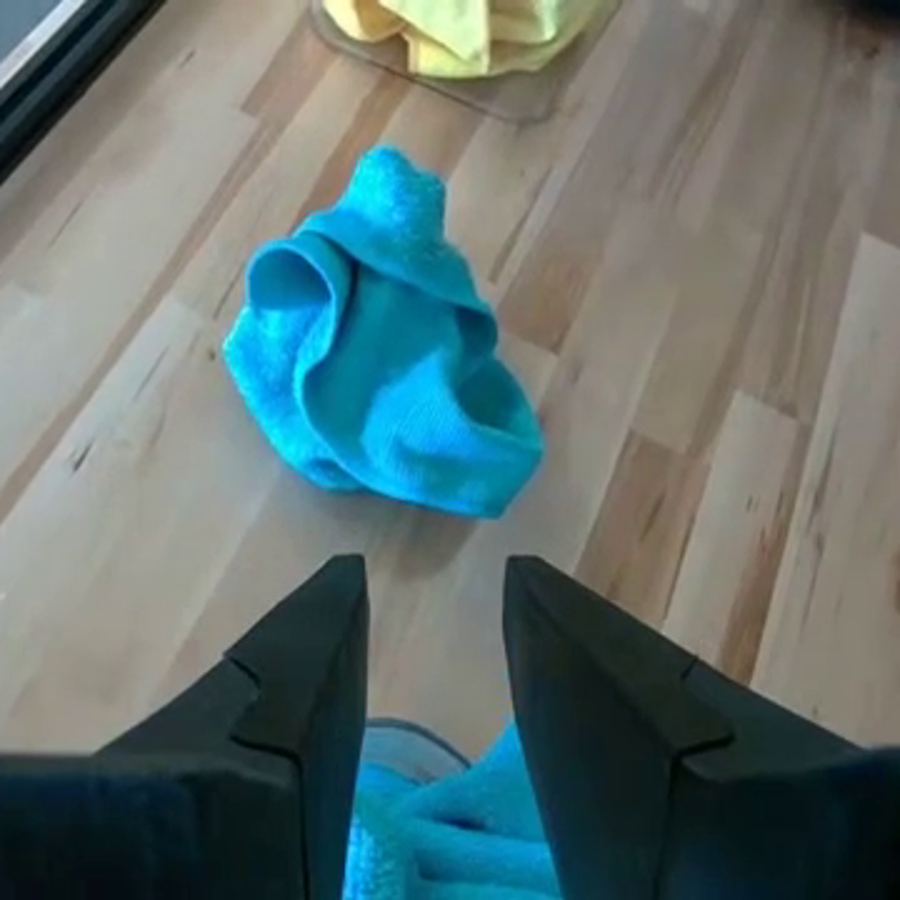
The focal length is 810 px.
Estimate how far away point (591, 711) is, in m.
0.07
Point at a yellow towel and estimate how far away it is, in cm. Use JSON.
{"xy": [473, 38], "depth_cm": 41.4}
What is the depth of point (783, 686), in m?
0.35
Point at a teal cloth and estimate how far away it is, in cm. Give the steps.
Pixel: (383, 398)
Endpoints: (310, 215), (428, 505)
Span in pixels = √((428 − 310)² + (505 − 215)²) = 313 px
True span ≈ 12.6 cm
Distance from the camera = focal length × true span ÷ span in pixels = 810 × 12.6 ÷ 313 = 32.6 cm
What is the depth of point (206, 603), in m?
0.33
